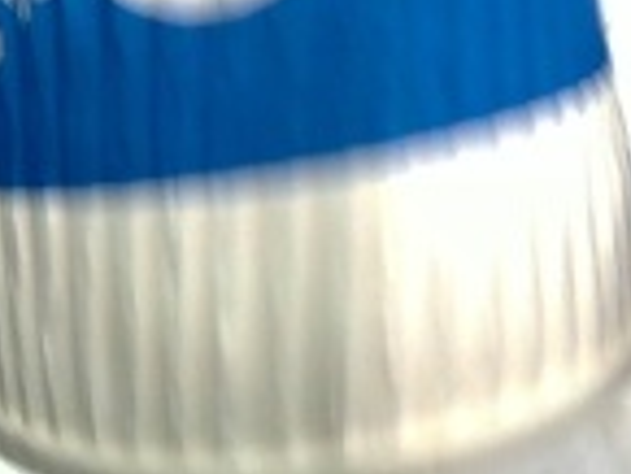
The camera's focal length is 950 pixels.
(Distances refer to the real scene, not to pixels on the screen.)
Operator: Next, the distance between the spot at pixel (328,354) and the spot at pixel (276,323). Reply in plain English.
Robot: I get 5 mm.
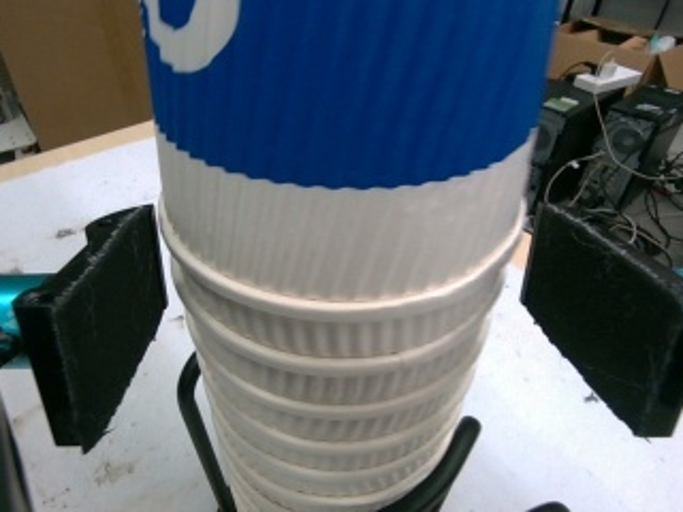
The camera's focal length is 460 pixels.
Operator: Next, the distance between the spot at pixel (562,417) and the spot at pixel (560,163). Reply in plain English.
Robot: I get 1391 mm.
